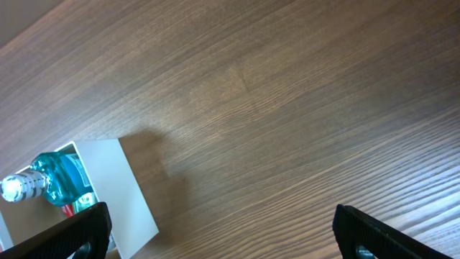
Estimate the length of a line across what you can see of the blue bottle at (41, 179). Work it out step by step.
Actual size ≈ 6.3 cm
Edges: (32, 161), (54, 204)
Size in pixels = √((54 − 32)² + (204 − 161)²) = 48 px
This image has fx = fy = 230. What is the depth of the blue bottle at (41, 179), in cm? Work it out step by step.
Distance from the camera = focal length × actual size / size in pixels = 230 × 6.3 / 48 = 30.2 cm
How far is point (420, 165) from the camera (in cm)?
34.1
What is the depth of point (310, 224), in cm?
36.8
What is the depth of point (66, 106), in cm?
44.8
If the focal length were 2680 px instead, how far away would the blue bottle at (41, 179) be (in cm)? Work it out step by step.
Distance from the camera = focal length × actual size / size in pixels = 2680 × 6.3 / 48 = 351.8 cm
